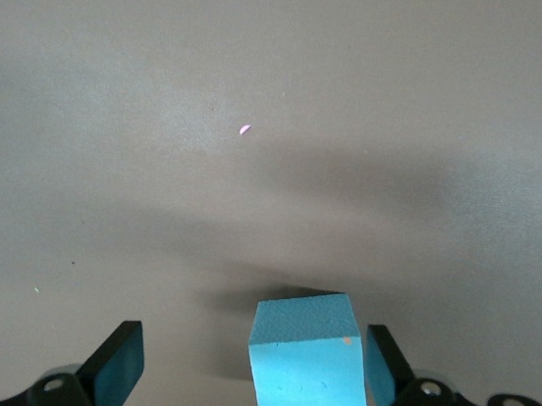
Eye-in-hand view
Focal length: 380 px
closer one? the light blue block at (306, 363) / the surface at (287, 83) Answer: the light blue block at (306, 363)
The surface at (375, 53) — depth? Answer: 9.0 in
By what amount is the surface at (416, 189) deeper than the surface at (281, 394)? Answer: 1.5 in
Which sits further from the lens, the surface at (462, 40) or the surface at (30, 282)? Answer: the surface at (30, 282)
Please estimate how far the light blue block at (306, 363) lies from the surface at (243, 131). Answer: 5.5 in
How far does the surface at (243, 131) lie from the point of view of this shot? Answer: 9.5 in
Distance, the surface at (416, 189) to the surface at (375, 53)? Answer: 3.5 in
